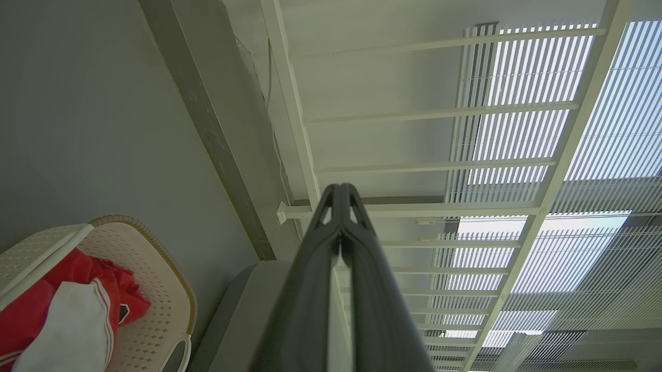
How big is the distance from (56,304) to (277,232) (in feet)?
2.354

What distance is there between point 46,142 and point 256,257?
28.83 inches

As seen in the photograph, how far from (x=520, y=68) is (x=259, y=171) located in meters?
0.897

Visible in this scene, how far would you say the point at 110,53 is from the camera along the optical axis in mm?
453

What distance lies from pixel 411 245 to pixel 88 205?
40.62 inches

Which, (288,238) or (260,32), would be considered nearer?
(260,32)

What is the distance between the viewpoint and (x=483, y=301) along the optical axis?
1.280m

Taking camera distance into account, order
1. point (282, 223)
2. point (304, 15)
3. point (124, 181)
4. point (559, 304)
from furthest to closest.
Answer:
point (559, 304) → point (282, 223) → point (304, 15) → point (124, 181)

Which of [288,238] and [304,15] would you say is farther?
[288,238]

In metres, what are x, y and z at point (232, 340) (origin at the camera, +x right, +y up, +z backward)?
(-0.222, -0.375, -0.569)

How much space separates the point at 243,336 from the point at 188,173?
0.418m

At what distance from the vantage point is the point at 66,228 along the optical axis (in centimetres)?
27.9

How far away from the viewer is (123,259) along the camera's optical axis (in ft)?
1.331

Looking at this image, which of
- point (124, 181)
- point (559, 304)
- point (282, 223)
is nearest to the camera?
point (124, 181)

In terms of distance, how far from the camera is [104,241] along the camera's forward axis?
367 millimetres

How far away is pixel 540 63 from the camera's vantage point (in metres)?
0.735

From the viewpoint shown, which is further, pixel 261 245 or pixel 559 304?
pixel 559 304

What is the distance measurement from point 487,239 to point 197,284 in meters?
1.130

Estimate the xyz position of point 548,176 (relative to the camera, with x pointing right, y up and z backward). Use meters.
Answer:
(0.735, 0.005, -0.820)

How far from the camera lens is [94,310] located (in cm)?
34.4

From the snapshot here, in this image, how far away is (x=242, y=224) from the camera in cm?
88.3

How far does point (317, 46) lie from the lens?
85.1 cm

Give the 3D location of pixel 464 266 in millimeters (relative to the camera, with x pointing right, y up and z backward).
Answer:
(644, -424, -1186)
